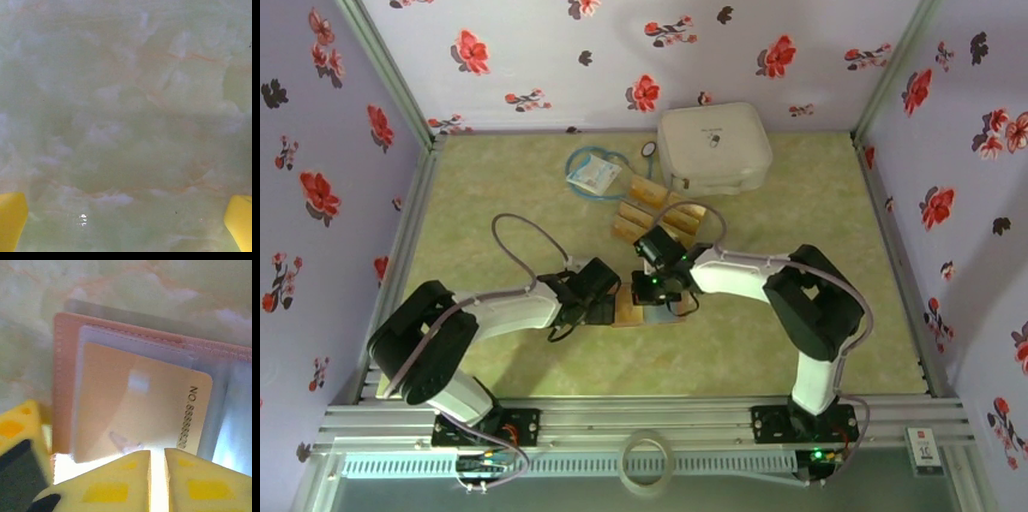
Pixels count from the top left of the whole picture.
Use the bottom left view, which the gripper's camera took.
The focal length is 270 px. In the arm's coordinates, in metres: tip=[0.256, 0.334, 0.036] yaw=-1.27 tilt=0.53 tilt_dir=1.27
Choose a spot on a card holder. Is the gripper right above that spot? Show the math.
Card holder: at (63, 383)
Spot straight below the gripper: (170, 446)
Gap right in the picture ~ -0.055 m
Gap up in the picture ~ 0.019 m
Picture right, in the arm's axes = (cos(yaw), sin(yaw)) = (cos(-1.27), sin(-1.27)) = (0.296, -0.955)
Picture up, in the arm's axes = (-sin(yaw), cos(yaw)) = (0.955, 0.296)
Move = gap right * picture right + gap up * picture up = -0.055 * (0.296, -0.955) + 0.019 * (0.955, 0.296) = (0.002, 0.058) m
Target = tip + move = (0.256, 0.334) + (0.002, 0.058) = (0.258, 0.392) m
Distance to move = sqrt(0.002**2 + 0.058**2) = 0.058 m
Lined up (within 0.02 m)? 0.058 >= 0.02, so no
